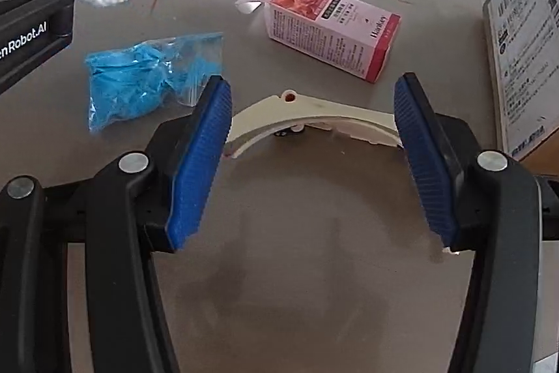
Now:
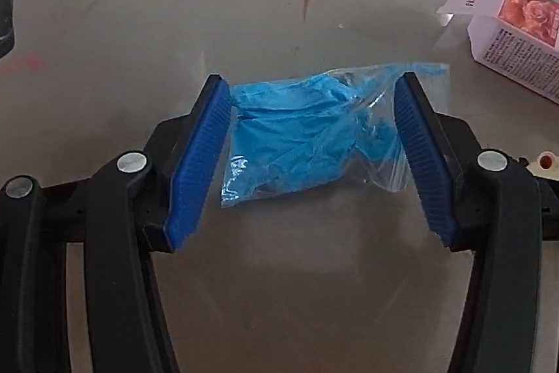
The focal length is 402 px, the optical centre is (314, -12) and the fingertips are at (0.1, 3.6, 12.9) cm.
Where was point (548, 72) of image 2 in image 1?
[319, 41]
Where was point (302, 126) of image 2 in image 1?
[133, 75]
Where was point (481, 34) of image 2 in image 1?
[268, 16]
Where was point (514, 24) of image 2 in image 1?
[282, 6]
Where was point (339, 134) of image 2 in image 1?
[155, 77]
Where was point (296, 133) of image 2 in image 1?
[130, 79]
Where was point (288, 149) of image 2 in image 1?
[126, 89]
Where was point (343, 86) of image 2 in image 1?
[155, 50]
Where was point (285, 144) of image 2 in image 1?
[124, 87]
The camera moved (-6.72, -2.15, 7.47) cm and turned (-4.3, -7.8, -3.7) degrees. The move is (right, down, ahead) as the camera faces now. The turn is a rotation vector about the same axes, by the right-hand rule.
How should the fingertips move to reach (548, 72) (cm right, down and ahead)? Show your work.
Match in image 1: (319, 41)
Lens distortion: too large to triangulate
Depth by eye: about 14.6 cm
Right of the camera: about 9.9 cm
Down from the camera: about 3.5 cm
From the fingertips = (right, down, depth) - fingertips = (9.9, 3.5, 14.6) - (0.1, 3.6, 12.9) = (9.8, -0.1, 1.7) cm
If I closed now, would that point be between the fingertips? no
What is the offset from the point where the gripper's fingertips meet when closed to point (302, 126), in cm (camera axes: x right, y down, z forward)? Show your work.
Match in image 1: (133, 75)
Lens distortion: too large to triangulate
Depth by eye: about 12.9 cm
Right of the camera: about -0.4 cm
Down from the camera: about 4.6 cm
From the fingertips = (right, down, depth) - fingertips = (-0.4, 4.6, 12.9) - (0.1, 3.6, 12.9) = (-0.5, 1.0, 0.0) cm
If I closed now, would that point be between the fingertips? yes
